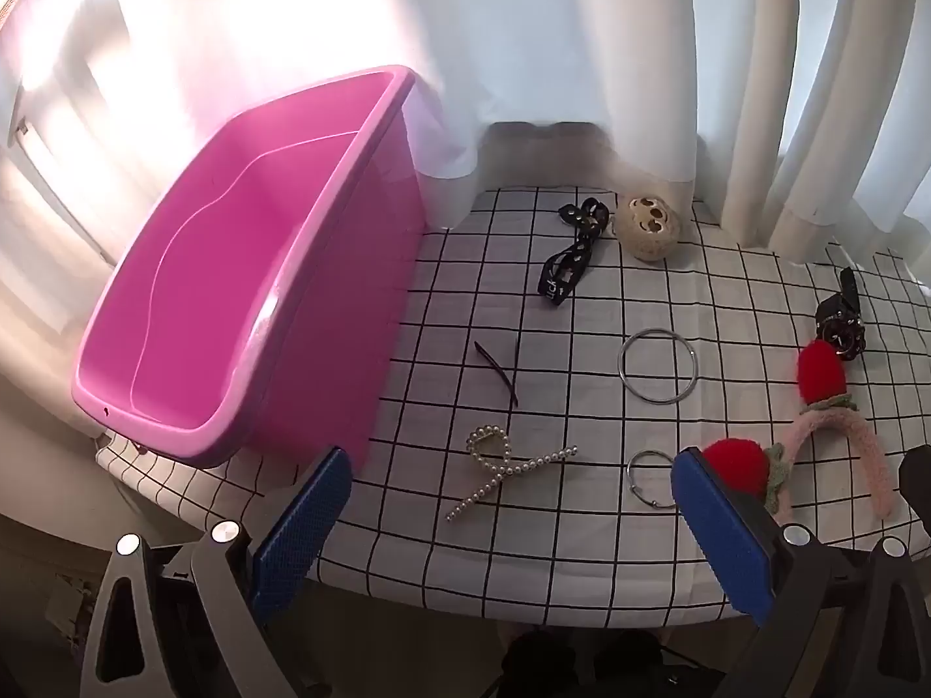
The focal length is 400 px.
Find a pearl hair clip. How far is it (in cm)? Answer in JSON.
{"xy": [502, 469], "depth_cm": 30.1}
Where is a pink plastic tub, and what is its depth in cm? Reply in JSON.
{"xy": [245, 319], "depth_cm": 39.2}
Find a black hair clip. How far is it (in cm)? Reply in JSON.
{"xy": [564, 269], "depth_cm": 38.7}
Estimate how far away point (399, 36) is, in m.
0.26
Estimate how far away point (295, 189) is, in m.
0.41
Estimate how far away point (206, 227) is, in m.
0.33
